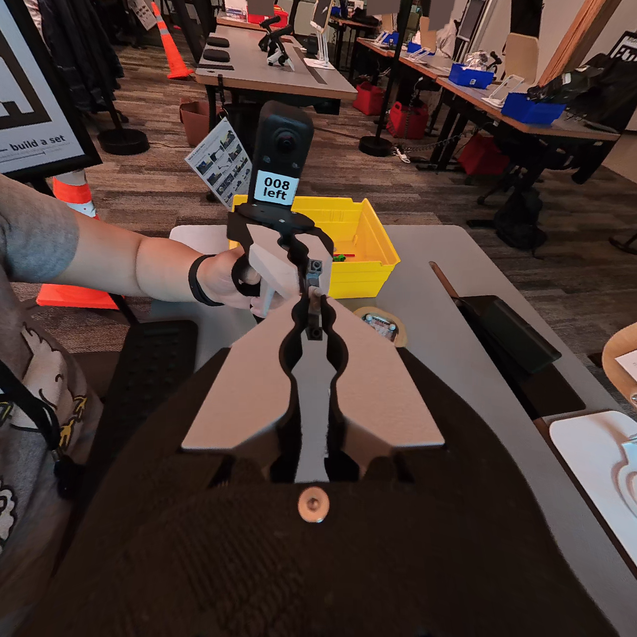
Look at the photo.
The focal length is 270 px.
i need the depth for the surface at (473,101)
193.2 cm
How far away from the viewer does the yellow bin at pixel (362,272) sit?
46.7 cm
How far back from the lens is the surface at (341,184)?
239.5 cm
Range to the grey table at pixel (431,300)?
55.5 cm
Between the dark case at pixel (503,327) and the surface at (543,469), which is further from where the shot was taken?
The dark case at pixel (503,327)
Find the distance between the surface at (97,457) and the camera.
30.0 cm
